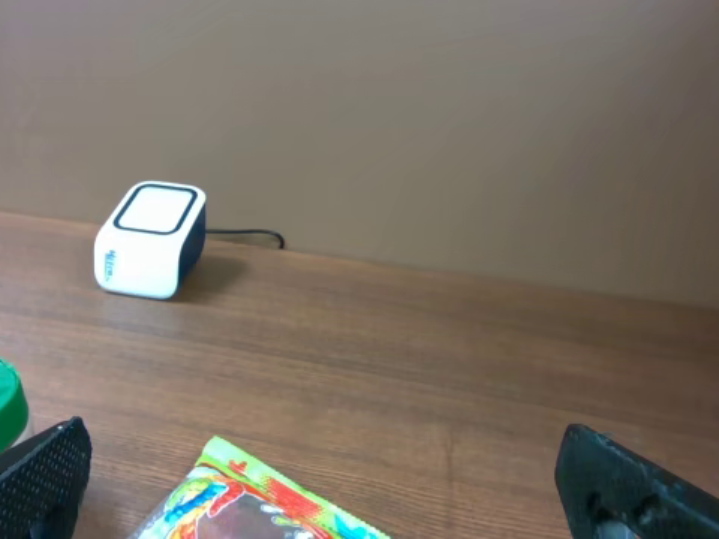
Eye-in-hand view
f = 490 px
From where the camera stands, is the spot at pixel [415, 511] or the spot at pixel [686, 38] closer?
the spot at pixel [415, 511]
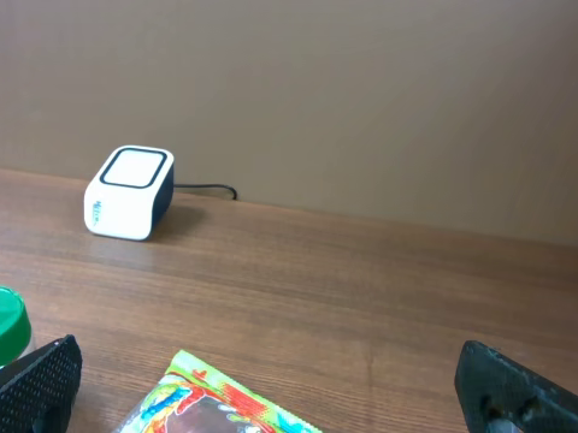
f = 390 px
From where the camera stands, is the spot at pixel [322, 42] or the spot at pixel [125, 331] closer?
the spot at pixel [125, 331]
